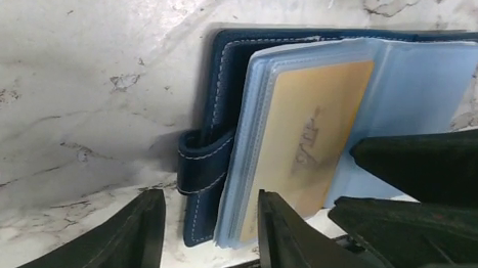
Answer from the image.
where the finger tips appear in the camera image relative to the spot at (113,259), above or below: above
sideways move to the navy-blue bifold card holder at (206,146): left by 0.2 cm
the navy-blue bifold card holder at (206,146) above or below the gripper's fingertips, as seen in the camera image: above
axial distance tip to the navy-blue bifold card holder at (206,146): 1.9 cm
